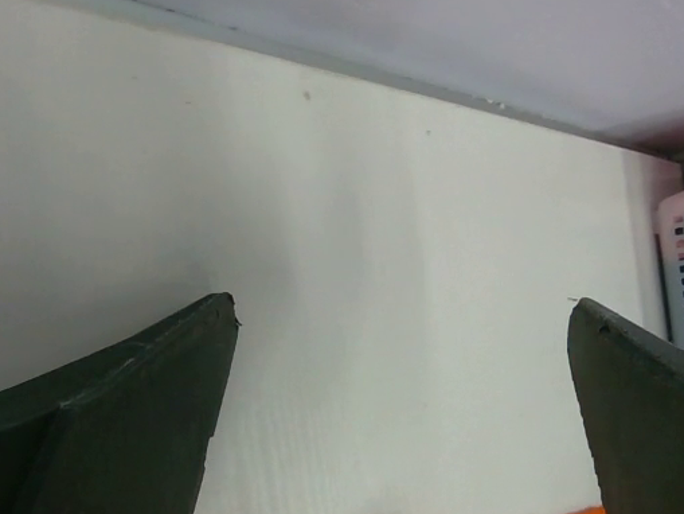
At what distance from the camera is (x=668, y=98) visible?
327 mm

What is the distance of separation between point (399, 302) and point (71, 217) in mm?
115

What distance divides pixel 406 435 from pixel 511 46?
148mm

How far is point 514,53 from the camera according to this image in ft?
0.717

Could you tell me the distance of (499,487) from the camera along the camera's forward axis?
0.249 m

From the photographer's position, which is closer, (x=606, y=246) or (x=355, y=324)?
(x=355, y=324)

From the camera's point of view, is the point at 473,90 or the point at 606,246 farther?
the point at 606,246

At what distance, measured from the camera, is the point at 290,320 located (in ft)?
0.567

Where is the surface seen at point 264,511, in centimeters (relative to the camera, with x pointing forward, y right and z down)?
(16.0, -2.1, 6.8)

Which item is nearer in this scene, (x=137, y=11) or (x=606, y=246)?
(x=137, y=11)

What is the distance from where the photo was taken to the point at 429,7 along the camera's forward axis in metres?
0.171

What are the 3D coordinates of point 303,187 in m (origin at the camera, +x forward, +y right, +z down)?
(0.181, -0.012, -0.021)

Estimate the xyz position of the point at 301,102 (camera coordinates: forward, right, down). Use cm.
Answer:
(18.3, -1.2, -4.9)

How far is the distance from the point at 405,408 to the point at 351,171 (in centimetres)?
8.6

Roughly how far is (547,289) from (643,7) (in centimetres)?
15.6

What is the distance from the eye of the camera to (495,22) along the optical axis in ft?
0.613

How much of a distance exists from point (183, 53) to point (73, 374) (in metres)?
0.091

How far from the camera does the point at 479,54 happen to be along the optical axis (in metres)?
0.216

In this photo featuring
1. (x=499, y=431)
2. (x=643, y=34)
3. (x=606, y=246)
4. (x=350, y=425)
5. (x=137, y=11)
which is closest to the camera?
(x=137, y=11)

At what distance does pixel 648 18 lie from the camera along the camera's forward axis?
0.651ft

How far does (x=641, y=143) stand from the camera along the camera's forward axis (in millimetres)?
461

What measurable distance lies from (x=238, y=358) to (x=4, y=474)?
0.089 metres

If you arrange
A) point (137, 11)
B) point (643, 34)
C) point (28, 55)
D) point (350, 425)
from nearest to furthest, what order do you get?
point (28, 55)
point (137, 11)
point (350, 425)
point (643, 34)
